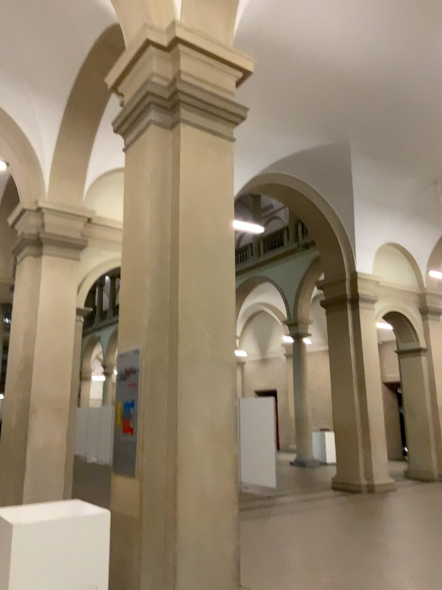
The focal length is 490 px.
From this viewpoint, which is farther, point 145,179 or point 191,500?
point 145,179

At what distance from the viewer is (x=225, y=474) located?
11.8ft

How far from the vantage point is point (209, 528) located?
345 centimetres

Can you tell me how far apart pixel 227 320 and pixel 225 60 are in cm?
231

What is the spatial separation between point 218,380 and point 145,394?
0.56m

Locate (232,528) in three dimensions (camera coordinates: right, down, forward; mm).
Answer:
(77, 1691, 3553)

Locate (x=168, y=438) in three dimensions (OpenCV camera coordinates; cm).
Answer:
(-39, 104, 355)

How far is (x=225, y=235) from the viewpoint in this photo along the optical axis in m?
4.03

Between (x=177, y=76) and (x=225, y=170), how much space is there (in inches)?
36.2

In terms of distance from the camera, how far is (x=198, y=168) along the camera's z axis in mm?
4059

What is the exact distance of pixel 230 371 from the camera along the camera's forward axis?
3.81 m

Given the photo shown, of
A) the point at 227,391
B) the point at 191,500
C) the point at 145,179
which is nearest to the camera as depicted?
the point at 191,500

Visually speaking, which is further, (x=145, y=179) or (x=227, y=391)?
(x=145, y=179)

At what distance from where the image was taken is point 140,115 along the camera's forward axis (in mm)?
4270

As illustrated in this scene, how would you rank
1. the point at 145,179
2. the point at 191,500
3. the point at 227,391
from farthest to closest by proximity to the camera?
1. the point at 145,179
2. the point at 227,391
3. the point at 191,500

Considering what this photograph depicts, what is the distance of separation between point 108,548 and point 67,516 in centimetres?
65

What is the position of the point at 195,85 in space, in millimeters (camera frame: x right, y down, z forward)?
(-224, -1773, 4199)

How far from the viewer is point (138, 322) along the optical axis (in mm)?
3852

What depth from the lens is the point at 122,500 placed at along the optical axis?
141 inches

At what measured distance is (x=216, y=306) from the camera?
3855 millimetres

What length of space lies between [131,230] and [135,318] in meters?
0.78

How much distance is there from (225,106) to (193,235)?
124 cm
